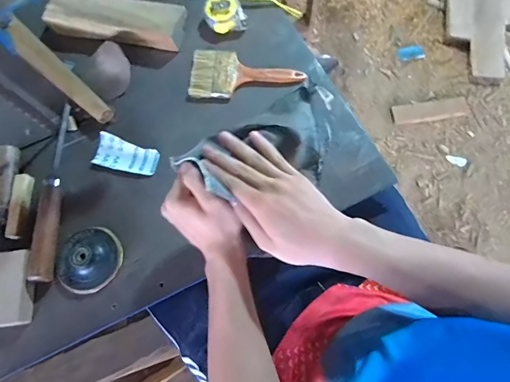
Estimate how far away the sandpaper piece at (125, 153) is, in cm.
58.4
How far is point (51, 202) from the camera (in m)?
0.533
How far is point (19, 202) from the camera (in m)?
0.540
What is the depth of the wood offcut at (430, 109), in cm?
144.4
